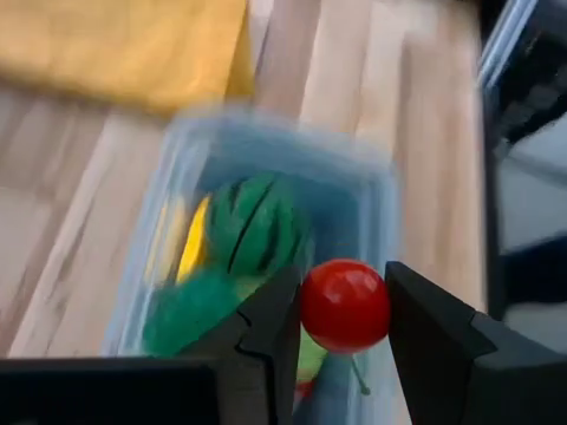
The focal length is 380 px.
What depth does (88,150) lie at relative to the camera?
10.42 inches

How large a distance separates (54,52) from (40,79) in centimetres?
2.2

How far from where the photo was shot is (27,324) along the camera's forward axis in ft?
0.734

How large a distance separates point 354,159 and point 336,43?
0.652 ft

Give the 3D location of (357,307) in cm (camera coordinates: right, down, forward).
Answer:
(1.8, 2.3, 9.2)

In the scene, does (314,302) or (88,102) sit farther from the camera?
(88,102)

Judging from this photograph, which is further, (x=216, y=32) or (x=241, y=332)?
(x=216, y=32)

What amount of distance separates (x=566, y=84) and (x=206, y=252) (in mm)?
550

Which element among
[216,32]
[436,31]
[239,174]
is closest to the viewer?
[239,174]

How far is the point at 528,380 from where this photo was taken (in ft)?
0.144

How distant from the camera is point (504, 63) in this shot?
399 mm

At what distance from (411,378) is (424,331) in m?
0.015

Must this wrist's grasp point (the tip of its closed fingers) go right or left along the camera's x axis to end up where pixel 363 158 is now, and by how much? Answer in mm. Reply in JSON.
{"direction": "right", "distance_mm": 25}

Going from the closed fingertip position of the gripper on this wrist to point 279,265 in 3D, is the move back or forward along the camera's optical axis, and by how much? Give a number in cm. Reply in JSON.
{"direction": "forward", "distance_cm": 10.4}

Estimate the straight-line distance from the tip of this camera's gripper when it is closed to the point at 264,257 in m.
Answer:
0.103

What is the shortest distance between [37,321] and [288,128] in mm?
178

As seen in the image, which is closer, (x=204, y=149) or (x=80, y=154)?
(x=204, y=149)

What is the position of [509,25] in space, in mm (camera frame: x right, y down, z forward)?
(236, -196, 379)

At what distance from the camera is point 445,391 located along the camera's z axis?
6.5 centimetres

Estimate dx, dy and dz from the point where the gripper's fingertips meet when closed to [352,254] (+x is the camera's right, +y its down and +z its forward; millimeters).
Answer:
(22, 5, 118)

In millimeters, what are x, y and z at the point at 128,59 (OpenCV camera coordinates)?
(-111, -110, 283)

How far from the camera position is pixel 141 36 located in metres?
0.293

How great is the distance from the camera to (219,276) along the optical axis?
18.1 centimetres

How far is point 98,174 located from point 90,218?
0.031 m

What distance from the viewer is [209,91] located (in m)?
0.285

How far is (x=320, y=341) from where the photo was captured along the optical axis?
9.8 centimetres

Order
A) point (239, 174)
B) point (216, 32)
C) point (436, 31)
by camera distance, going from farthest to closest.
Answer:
point (436, 31)
point (216, 32)
point (239, 174)
